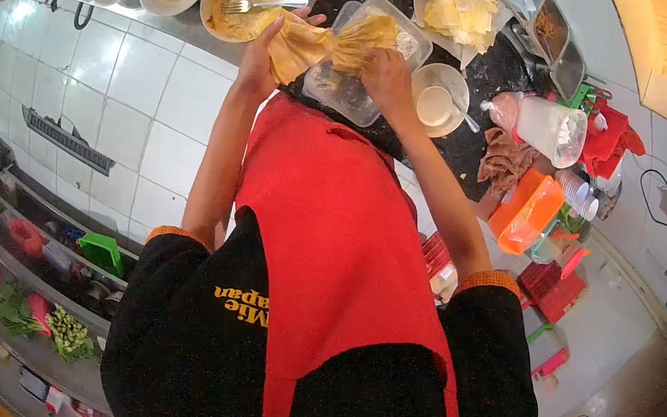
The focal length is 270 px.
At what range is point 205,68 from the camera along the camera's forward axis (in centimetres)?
116.6

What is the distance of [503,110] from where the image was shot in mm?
585

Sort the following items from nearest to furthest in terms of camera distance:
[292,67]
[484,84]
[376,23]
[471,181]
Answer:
[292,67]
[376,23]
[484,84]
[471,181]

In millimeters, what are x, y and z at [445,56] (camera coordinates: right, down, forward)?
(265, -350, 520)

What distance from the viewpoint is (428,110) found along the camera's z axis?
1.935 feet

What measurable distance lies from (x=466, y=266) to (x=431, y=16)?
0.508 m

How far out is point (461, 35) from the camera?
44.3 cm

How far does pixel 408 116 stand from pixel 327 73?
20.0 centimetres

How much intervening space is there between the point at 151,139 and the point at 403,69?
4.955 feet

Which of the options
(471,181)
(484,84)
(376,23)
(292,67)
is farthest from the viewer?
(471,181)

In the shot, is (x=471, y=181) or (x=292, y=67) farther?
(x=471, y=181)

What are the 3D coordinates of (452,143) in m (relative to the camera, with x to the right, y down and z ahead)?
(0.318, -0.170, 0.656)

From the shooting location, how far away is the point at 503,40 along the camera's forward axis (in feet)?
1.664

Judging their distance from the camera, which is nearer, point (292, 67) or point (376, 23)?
point (292, 67)

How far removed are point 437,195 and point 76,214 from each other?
2413 mm

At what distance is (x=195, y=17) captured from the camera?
0.393m

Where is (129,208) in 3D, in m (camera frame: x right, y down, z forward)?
(-1.448, 0.023, 1.524)

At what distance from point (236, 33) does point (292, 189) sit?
1.211 ft

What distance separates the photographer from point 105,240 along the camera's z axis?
127.3 centimetres

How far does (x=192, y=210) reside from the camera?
377 millimetres

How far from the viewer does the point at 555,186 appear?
65.5 centimetres

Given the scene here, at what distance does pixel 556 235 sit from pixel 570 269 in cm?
17.7
